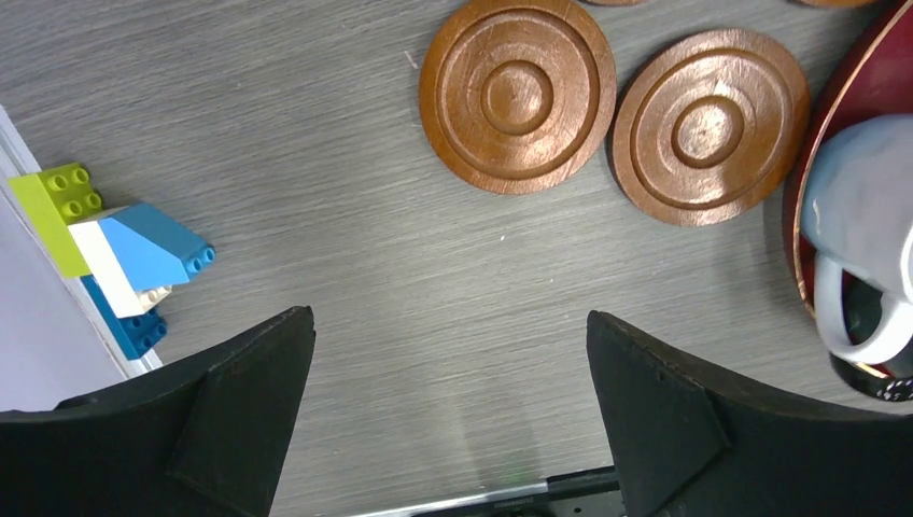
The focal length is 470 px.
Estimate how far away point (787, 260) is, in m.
0.291
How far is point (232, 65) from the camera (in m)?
0.263
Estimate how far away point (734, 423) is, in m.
0.070
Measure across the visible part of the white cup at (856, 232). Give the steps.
True span ≈ 12.6 cm
Opposite edges: (856, 125), (856, 361)
Span in pixels = 361 - 125 = 236 px
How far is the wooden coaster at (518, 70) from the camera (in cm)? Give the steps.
True span ≈ 10.8 cm
Opposite edges: (420, 96), (615, 96)
Span in pixels = 615 - 420 = 195 px
Depth = focal length × true span / span in pixels = 470 × 10.8 / 195 = 26.0 cm
